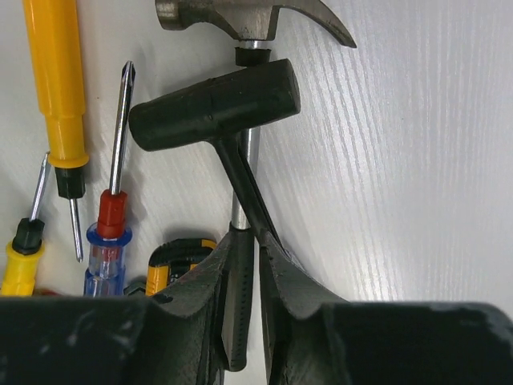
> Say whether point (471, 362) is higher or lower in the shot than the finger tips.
lower
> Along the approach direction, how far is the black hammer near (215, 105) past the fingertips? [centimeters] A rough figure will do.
3
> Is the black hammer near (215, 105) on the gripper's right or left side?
left
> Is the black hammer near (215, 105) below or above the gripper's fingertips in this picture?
above
